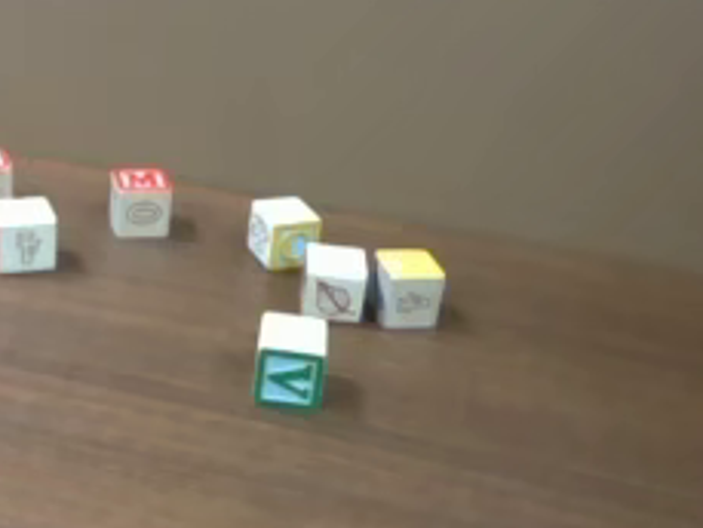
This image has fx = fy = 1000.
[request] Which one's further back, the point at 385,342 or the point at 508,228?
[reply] point at 508,228
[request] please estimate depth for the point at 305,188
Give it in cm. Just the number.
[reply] 64.5
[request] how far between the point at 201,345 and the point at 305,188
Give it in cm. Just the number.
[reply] 19.4
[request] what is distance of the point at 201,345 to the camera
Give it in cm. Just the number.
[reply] 47.7
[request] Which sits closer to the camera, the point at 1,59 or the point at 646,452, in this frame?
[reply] point at 646,452
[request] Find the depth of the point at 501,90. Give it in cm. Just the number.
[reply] 60.2
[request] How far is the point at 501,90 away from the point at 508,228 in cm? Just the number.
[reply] 9.2
